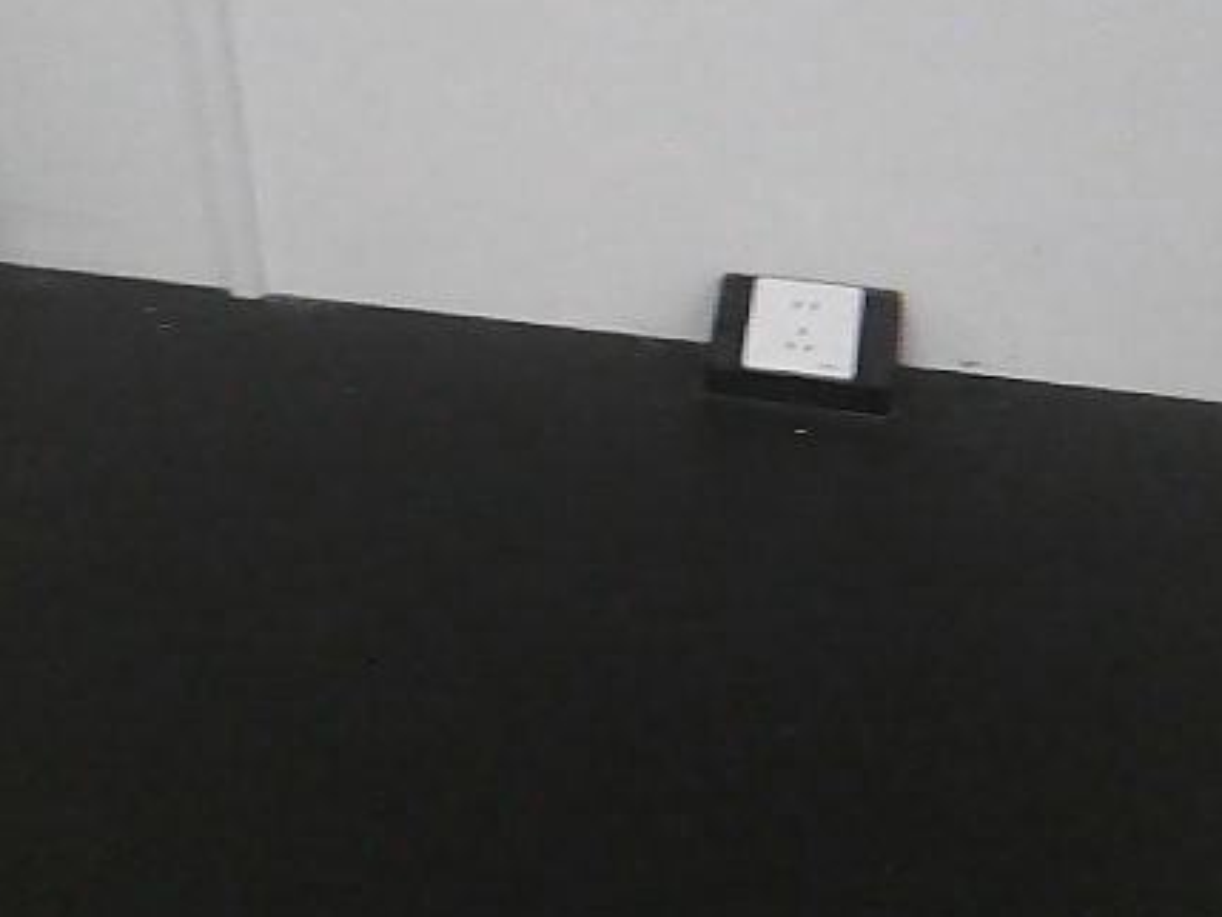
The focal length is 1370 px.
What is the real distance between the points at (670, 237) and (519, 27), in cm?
20.6
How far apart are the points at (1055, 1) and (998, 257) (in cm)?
19.9
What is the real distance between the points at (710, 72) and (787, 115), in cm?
6.8
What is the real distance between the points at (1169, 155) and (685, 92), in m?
0.368
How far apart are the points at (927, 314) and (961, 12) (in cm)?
24.0
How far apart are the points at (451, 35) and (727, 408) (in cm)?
36.5
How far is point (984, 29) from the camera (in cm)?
101.0
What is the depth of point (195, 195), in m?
1.177
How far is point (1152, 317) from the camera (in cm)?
108.5
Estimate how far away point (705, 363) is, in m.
1.072
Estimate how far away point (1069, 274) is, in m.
1.072
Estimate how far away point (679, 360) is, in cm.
107.7
